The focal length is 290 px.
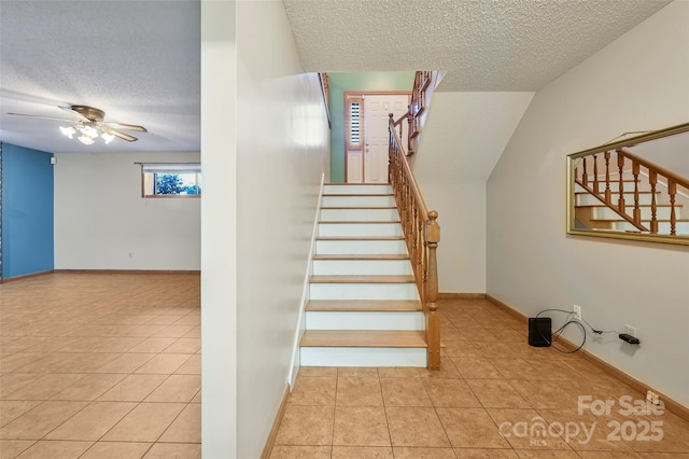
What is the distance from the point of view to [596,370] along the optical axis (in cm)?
218

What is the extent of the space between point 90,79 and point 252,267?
122 inches

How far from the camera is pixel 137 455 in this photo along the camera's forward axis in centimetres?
143

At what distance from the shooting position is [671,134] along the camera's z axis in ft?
5.57

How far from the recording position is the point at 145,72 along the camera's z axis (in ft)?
8.97

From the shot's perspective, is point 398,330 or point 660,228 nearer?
point 660,228

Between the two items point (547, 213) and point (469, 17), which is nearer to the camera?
point (469, 17)

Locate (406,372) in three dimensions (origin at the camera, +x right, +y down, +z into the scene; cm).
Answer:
(46, 106, 214)

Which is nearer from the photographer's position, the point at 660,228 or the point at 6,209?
the point at 660,228

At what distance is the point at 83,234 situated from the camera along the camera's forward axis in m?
5.93

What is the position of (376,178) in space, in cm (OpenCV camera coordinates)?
(62, -100, 565)

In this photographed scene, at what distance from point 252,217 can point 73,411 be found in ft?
5.88

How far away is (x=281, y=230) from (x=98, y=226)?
6.29 m

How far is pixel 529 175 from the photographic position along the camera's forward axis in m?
3.09

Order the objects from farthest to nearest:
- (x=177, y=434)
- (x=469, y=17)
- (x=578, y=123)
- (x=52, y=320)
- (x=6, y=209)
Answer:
(x=6, y=209) > (x=52, y=320) > (x=578, y=123) > (x=469, y=17) > (x=177, y=434)

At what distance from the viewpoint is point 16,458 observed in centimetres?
141

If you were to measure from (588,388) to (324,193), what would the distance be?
3.30 m

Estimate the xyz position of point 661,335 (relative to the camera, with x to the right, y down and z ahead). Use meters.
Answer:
(1.96, 0.66, 1.78)

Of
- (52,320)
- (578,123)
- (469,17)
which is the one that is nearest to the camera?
(469,17)

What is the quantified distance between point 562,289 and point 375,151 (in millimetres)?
3941

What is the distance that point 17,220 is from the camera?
5.27 m

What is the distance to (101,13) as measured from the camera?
190 centimetres

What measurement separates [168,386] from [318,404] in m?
1.09
